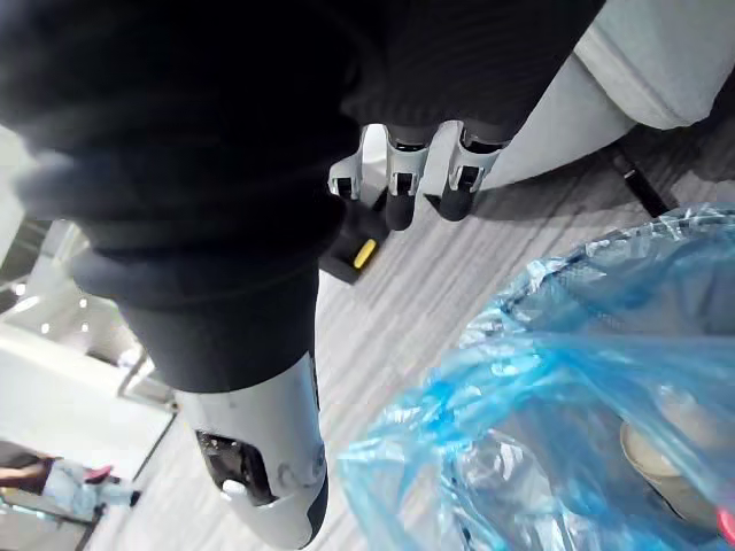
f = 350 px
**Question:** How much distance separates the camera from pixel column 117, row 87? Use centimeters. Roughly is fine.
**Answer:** Close to 4 cm.

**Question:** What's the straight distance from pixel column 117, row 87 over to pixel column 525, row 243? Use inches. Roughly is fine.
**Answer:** I get 29 in.

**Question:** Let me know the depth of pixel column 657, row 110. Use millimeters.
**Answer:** I'd say 343 mm.

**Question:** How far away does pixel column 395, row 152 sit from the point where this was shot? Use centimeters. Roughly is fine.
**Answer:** About 13 cm.

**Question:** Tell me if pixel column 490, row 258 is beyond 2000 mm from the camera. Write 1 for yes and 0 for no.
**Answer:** 0

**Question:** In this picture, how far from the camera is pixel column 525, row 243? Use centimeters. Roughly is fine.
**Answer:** It's roughly 69 cm from the lens.

